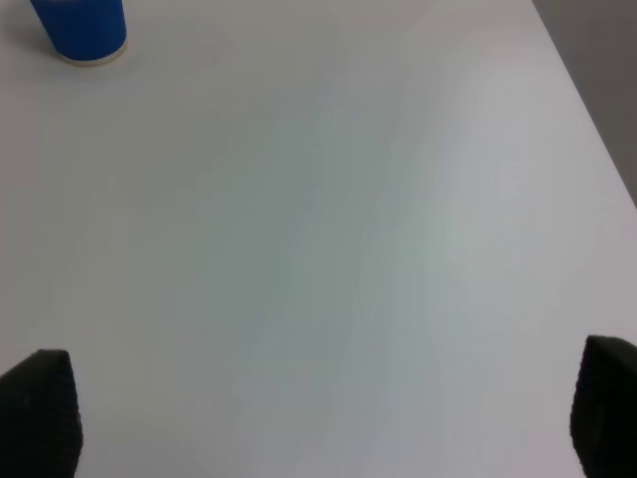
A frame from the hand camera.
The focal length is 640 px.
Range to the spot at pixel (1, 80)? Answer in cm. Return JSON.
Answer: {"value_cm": 49.7}
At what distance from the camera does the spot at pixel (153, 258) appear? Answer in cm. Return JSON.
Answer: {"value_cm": 39.0}
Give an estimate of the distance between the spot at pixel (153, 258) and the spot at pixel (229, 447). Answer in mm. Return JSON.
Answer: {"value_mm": 129}
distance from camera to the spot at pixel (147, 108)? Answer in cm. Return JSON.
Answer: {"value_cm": 47.7}
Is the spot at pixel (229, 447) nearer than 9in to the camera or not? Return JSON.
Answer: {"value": false}
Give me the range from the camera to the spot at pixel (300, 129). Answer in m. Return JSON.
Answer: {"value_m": 0.464}
